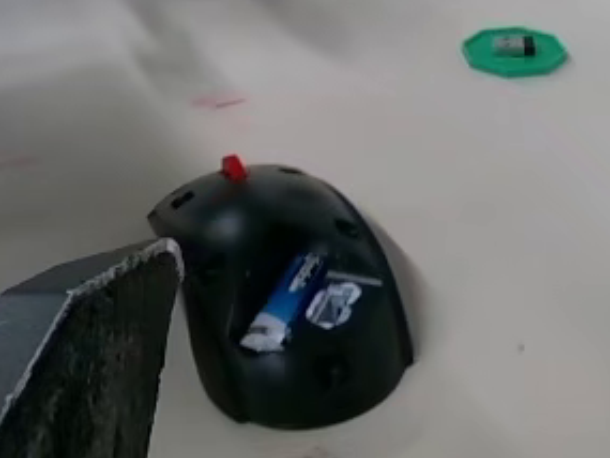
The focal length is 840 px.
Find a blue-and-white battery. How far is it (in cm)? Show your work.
Pixel: (270, 330)
Opposite edges: (257, 352), (315, 255)
Size in pixels = √((315 − 257)² + (352 − 255)²) = 113 px
Real size ≈ 3.1 cm
Depth = focal length × real size / size in pixels = 840 × 3.1 / 113 = 23.0 cm
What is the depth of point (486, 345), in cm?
24.7
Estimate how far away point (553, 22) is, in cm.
44.6
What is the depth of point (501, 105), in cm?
36.8
